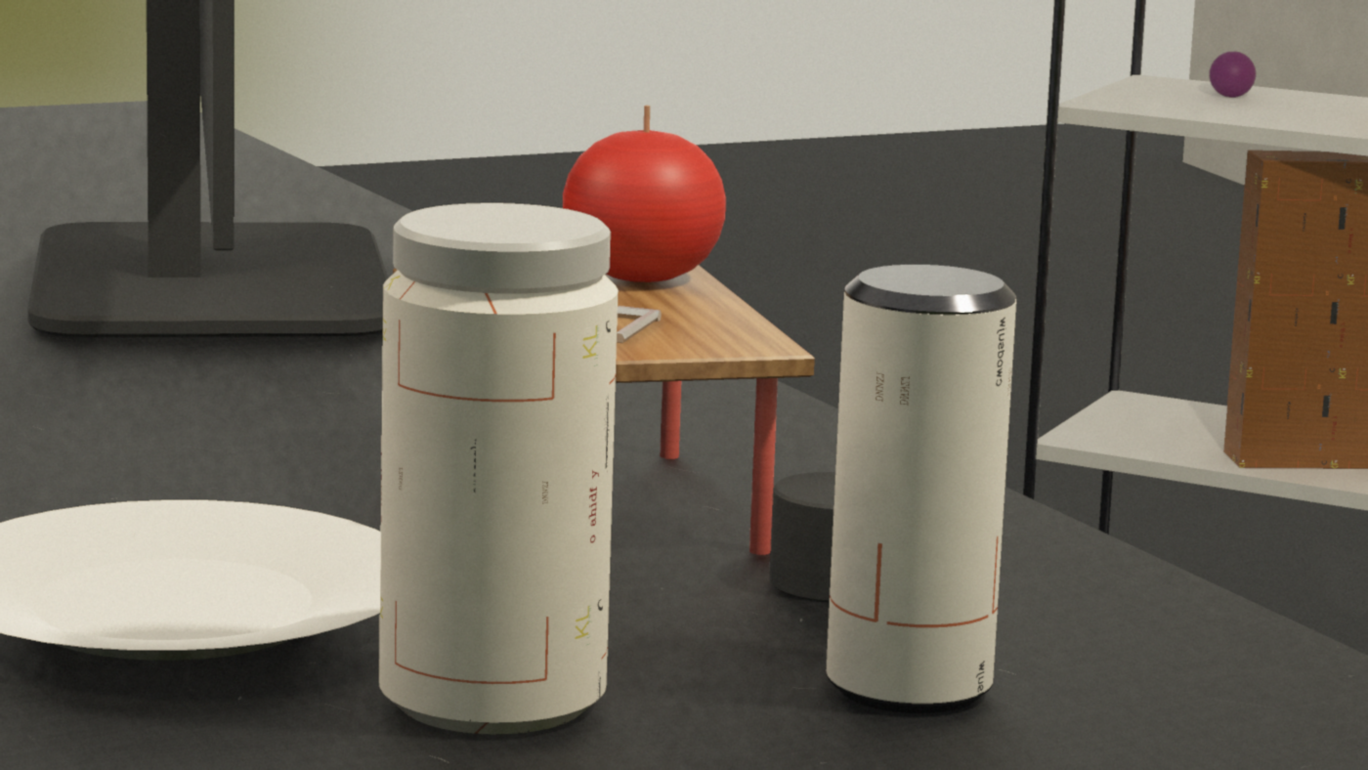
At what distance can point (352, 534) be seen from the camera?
110.3 cm

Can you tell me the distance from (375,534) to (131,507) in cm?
9.3

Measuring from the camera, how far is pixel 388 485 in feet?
3.12

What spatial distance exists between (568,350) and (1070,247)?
4.58 metres

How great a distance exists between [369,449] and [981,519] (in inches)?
14.27

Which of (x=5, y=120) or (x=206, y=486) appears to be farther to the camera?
(x=5, y=120)

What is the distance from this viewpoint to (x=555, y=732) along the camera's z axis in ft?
3.14

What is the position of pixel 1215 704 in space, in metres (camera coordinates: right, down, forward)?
(0.169, 0.102, 1.003)

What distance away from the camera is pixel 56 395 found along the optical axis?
1.33m

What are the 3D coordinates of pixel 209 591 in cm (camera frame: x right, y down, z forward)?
(-16.1, 7.0, 106.6)

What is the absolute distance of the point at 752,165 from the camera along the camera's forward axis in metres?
6.12

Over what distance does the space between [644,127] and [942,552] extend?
303 millimetres

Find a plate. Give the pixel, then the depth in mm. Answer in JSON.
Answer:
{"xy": [184, 577], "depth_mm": 1080}

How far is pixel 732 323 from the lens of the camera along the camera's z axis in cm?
116.0

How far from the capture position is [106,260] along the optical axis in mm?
1545

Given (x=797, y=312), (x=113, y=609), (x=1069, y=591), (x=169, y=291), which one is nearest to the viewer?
(x=113, y=609)

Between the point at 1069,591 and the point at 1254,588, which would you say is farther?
the point at 1254,588

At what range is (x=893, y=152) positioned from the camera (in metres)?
6.31

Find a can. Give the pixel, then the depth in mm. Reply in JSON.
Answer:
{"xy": [919, 487], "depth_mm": 963}
